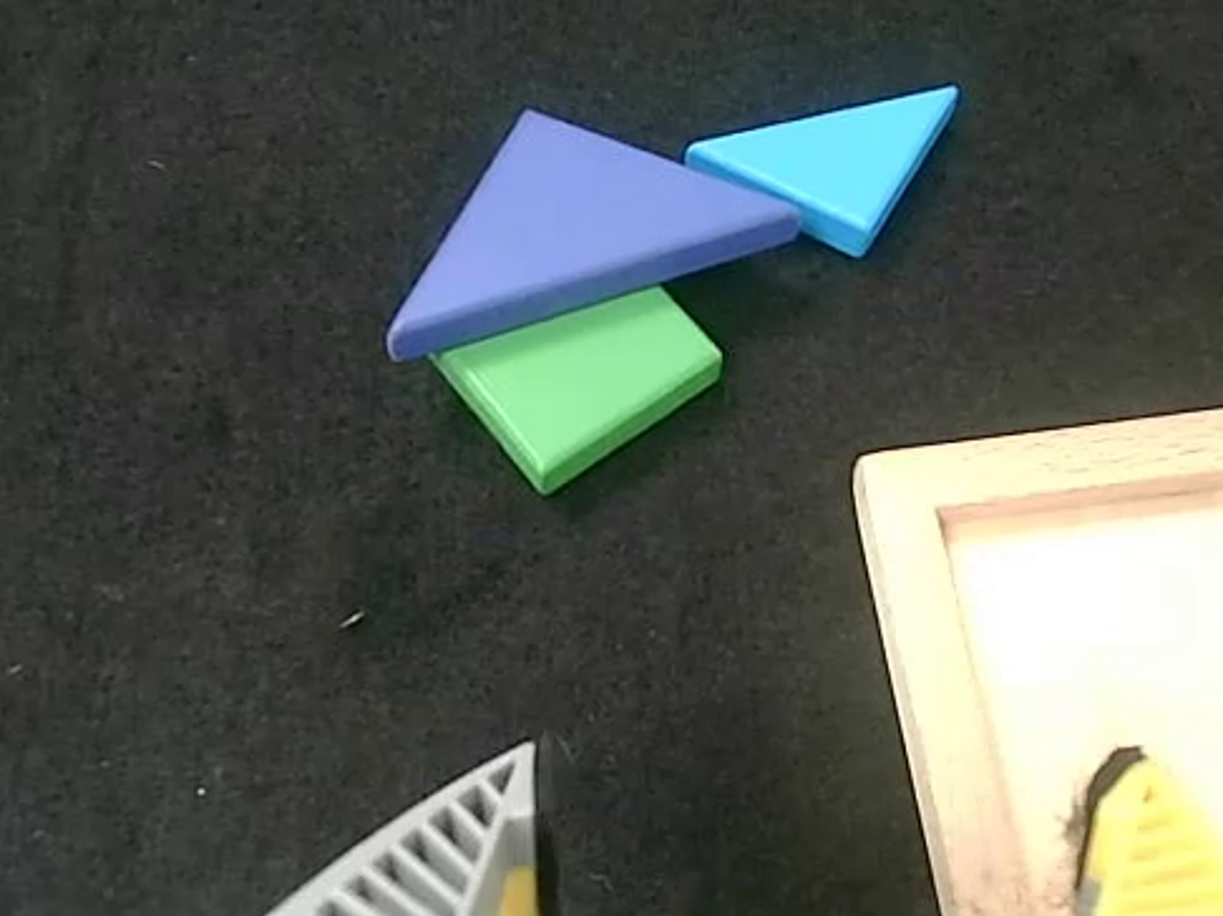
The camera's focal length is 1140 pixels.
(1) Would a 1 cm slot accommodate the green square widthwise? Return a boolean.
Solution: false
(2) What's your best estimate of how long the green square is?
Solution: 3.5 cm
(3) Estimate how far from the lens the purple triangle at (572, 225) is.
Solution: 17.3 cm
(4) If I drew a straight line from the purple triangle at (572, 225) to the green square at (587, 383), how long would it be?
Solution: 2.4 cm
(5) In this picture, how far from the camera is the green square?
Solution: 17.3 cm
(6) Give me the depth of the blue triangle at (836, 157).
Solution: 18.5 cm
